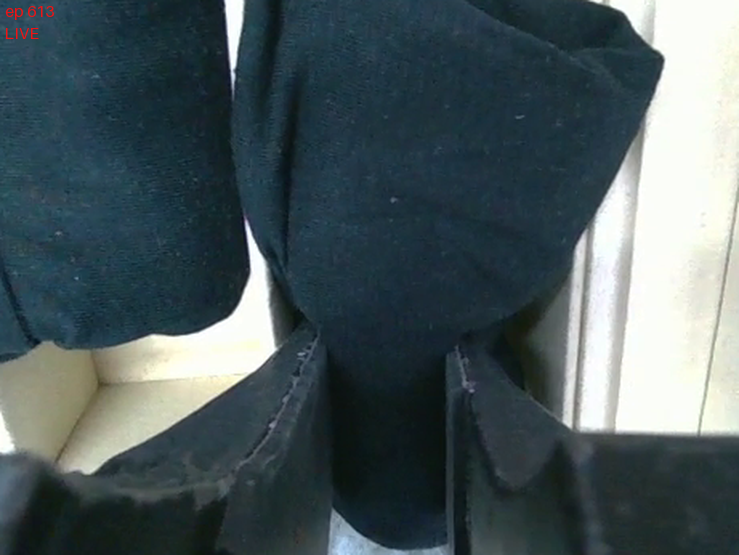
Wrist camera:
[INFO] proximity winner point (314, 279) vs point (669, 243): point (314, 279)
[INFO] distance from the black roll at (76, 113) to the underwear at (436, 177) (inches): 2
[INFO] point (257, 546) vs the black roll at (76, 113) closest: point (257, 546)
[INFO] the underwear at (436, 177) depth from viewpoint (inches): 4
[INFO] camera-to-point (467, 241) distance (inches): 4
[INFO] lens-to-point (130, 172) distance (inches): 4
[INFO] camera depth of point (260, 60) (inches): 4
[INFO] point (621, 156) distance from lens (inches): 4
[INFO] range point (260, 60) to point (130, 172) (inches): 1
